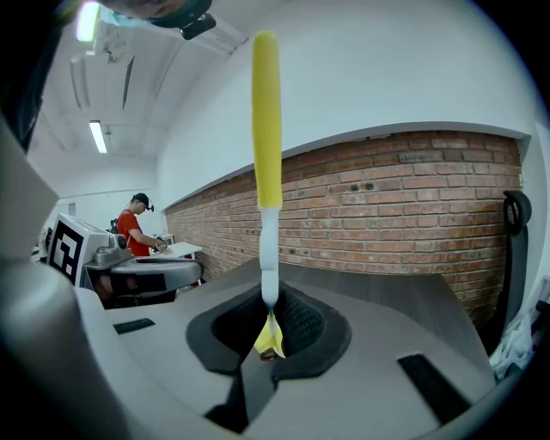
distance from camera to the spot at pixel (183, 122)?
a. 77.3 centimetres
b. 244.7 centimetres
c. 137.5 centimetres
c

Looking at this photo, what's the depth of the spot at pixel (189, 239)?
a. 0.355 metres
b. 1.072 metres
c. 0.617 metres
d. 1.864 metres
d

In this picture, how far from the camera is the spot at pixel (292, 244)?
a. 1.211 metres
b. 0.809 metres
b

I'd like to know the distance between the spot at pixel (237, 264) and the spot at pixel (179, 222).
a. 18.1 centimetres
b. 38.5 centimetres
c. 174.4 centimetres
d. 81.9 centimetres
c

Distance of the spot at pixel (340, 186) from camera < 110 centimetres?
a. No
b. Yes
b

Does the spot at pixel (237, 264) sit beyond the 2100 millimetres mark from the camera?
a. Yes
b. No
b

